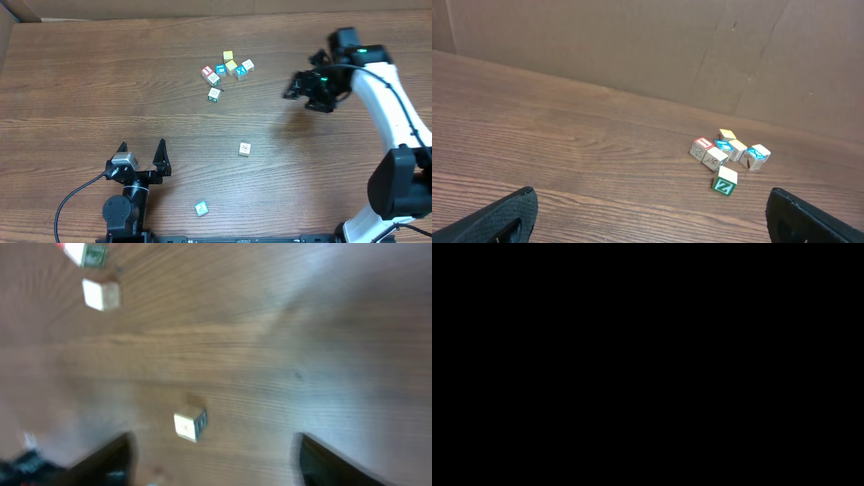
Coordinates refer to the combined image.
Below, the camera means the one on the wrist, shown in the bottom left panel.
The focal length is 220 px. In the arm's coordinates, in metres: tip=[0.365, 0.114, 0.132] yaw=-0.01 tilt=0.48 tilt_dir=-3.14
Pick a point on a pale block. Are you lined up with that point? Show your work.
Pale block: at (189, 425)
Where the gripper would land: (283, 346)
Error right in the picture ≈ -0.093 m
Error up in the picture ≈ -0.112 m
Picture right, in the arm's axes = (cos(yaw), sin(yaw)) = (cos(-0.01), sin(-0.01)) = (1.000, -0.010)
Picture up, in the arm's axes = (-sin(yaw), cos(yaw)) = (0.010, 1.000)
Move = error right × picture right + error up × picture up = -0.093 × (1.000, -0.010) + (-0.112) × (0.010, 1.000) = (-0.094, -0.111) m
Target = tip + move = (0.365, 0.114) + (-0.094, -0.111) = (0.271, 0.003) m
Distance to move = √((-0.094)² + (-0.111)²) = 0.145 m
Lined up (within 0.02 m)? 0.145 ≥ 0.02, so no
